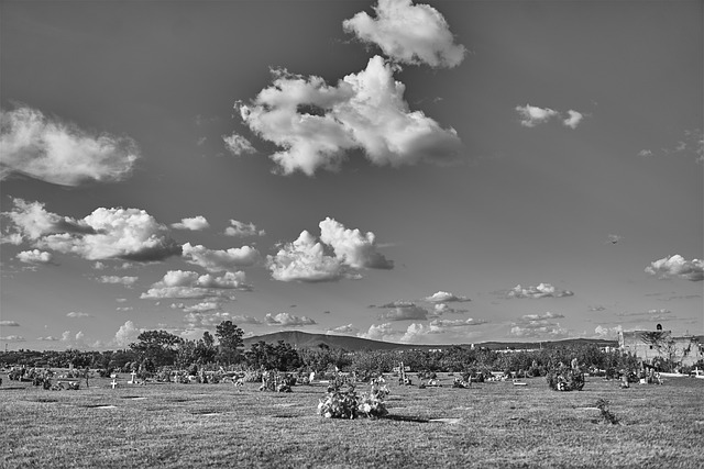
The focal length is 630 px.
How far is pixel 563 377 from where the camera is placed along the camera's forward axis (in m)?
34.9

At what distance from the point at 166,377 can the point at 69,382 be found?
8376 mm

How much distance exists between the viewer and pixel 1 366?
7200 cm

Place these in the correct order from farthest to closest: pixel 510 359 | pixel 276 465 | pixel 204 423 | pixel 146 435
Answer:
pixel 510 359
pixel 204 423
pixel 146 435
pixel 276 465

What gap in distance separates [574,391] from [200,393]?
62.7 feet

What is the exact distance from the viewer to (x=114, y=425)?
15.6m

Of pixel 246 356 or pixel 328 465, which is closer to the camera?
pixel 328 465

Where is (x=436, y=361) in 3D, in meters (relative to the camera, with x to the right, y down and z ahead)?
(9.47, 14.36, 70.62)

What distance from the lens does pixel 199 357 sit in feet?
261

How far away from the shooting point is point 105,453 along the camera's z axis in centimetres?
1161

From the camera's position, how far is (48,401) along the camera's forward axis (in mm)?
24219

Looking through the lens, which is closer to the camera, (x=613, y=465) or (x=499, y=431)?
(x=613, y=465)

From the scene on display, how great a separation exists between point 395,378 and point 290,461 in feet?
127

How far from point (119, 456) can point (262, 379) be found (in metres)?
31.2

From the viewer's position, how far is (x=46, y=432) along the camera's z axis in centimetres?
1439

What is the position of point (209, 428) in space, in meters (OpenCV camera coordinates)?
(-3.42, 4.67, 15.07)

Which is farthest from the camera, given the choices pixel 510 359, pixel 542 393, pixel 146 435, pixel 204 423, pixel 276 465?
pixel 510 359

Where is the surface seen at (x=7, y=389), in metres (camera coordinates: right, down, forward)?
(-18.08, 8.13, 32.91)

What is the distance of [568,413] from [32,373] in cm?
3779

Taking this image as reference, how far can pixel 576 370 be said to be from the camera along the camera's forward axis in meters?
36.5

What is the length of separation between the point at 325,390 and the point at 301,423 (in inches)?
683

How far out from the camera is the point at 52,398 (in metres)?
26.0

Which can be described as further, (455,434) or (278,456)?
(455,434)
